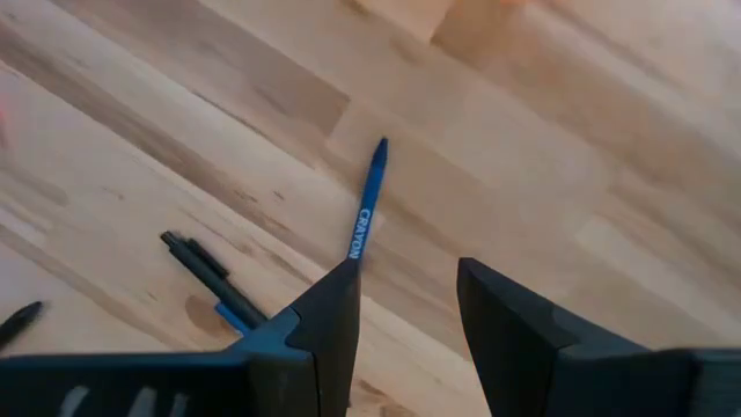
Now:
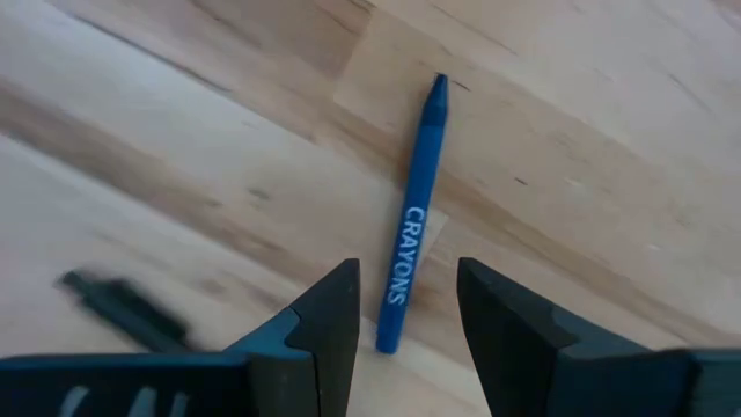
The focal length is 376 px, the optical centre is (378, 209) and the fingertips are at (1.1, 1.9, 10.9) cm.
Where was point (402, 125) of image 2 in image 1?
[361, 164]
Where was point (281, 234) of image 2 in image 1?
[288, 219]
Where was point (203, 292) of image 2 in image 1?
[240, 250]
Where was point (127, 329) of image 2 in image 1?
[192, 270]
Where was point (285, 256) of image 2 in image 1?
[289, 232]
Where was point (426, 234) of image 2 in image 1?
[371, 225]
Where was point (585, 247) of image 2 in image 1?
[464, 241]
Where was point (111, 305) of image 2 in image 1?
[185, 254]
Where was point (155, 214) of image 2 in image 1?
[218, 203]
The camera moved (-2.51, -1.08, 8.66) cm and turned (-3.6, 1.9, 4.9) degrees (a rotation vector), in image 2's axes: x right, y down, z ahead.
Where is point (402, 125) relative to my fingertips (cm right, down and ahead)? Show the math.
Same point in image 1: (361, 164)
Lens distortion: small
With the camera's turn undone = (361, 164) rotated by (3.6, -1.9, -4.9) degrees = (343, 142)
Shift in x = 343 - 402 = -59 px
Pixels from centre = 343 - 378 = -35 px
Depth = (focal length * move right - pixels from centre * move ahead) / shift = (376 * (-2.51) - (-35) * 8.66) / (-59) = (-943.76 - (-303.1)) / (-59) = -640.66 / (-59) = 10.9 cm
Right of the camera = (x - centre x) * depth / focal length = (402 - 378) * 10.9 / 376 = 0.7 cm
Down from the camera = (y - centre y) * depth / focal length = (125 - 209) * 10.9 / 376 = -2.4 cm
From the fingertips = (right, down, depth) - fingertips = (0.7, -2.4, 10.9) - (1.1, 1.9, 10.9) = (-0.4, -4.3, 0.0) cm
If I closed now, would that point be between the fingertips? no
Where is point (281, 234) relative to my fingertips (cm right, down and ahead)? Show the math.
Same point in image 1: (288, 219)
Lens distortion: small
With the camera's turn undone = (288, 219) rotated by (3.6, -1.9, -4.9) degrees = (275, 204)
Shift in y = 204 - 234 = -30 px
Pixels from centre = 204 - 209 = -5 px
Depth = (focal length * move down - pixels from centre * move ahead) / shift = (376 * (-1.08) - (-5) * 8.66) / (-30) = (-406.08 - (-43.3)) / (-30) = -362.78 / (-30) = 12.1 cm
Right of the camera = (x - centre x) * depth / focal length = (281 - 378) * 12.1 / 376 = -3.1 cm
Down from the camera = (y - centre y) * depth / focal length = (234 - 209) * 12.1 / 376 = 0.8 cm
From the fingertips = (right, down, depth) - fingertips = (-3.1, 0.8, 12.1) - (1.1, 1.9, 10.9) = (-4.2, -1.1, 1.2) cm
If I closed now, would that point be between the fingertips? maybe
